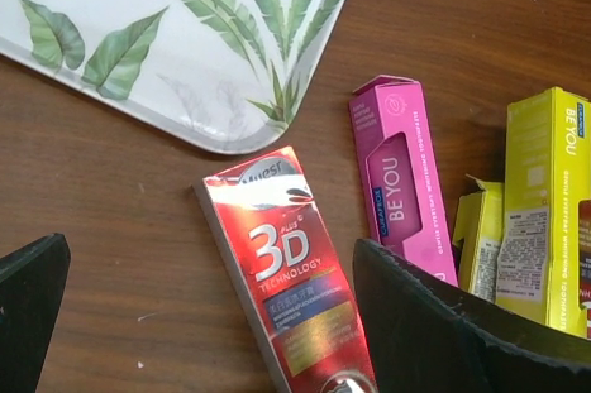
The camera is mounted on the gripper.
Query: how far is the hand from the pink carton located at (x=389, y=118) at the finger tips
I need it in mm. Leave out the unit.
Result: 192
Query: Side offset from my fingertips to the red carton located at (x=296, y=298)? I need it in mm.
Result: right: 42
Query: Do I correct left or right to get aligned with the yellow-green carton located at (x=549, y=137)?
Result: right
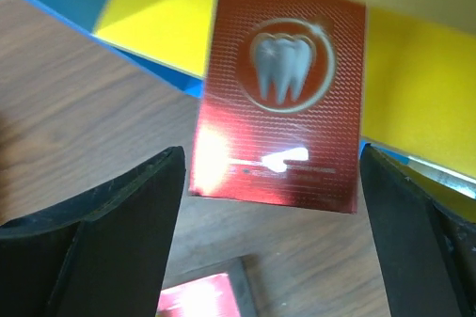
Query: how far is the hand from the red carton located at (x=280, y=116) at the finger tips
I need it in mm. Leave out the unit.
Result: 25
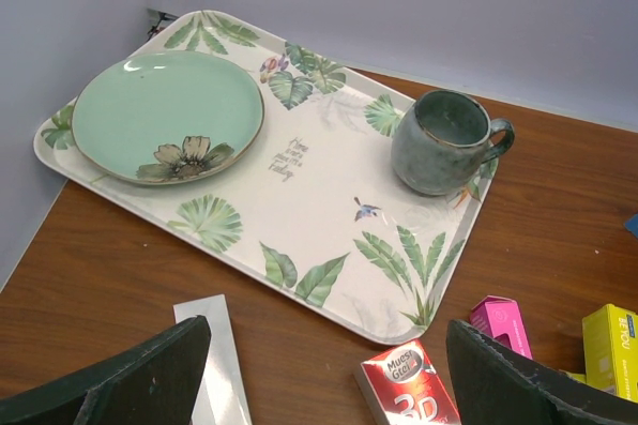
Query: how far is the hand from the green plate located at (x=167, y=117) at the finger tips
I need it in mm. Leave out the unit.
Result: 409
